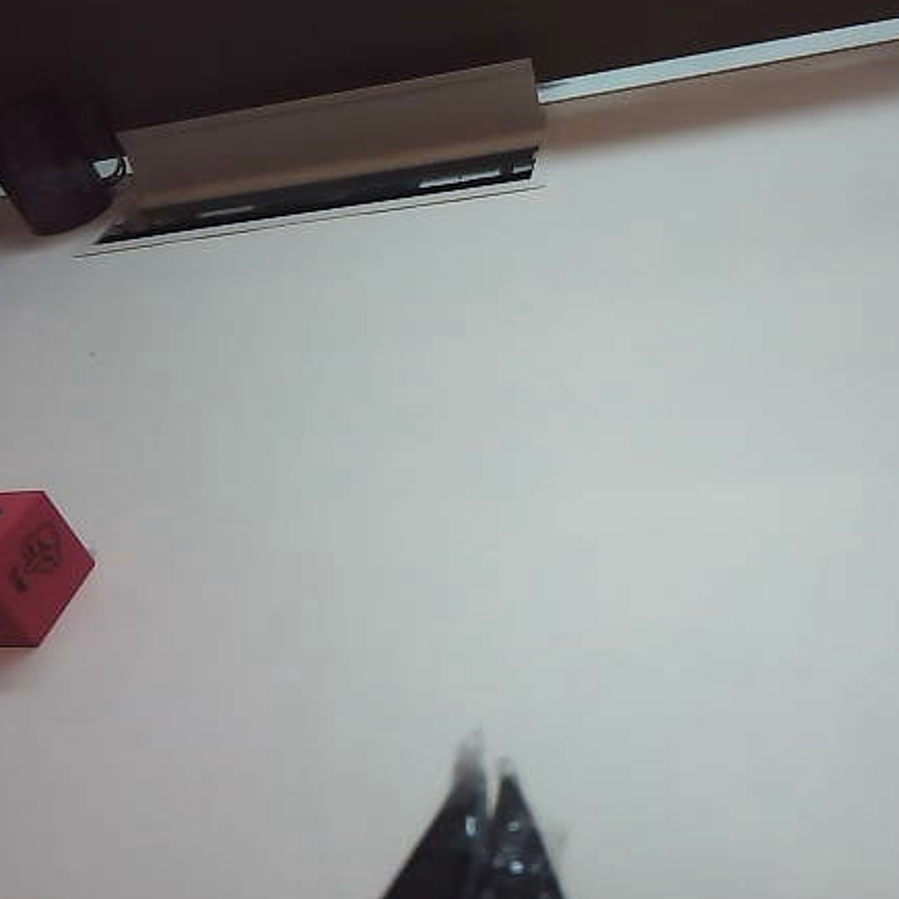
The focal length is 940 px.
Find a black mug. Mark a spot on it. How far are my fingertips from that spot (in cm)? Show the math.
Where the fingertips would meet: at (489, 797), depth ≈ 9.6 cm
Black mug: at (40, 145), depth ≈ 77.6 cm
Ahead = object depth - fingertip depth = 77.6 - 9.6 = 68.0 cm
Right of the fingertips ≈ -43.3 cm
Down from the fingertips ≈ -27.3 cm
Straight-line distance = sqrt(ahead^2 + right^2 + down^2) = sqrt(68.0^2 + (-43.3)^2 + (-27.3)^2) = 85.1 cm
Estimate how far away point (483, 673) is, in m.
0.368
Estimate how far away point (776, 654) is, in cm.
34.7
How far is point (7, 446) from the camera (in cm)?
56.7
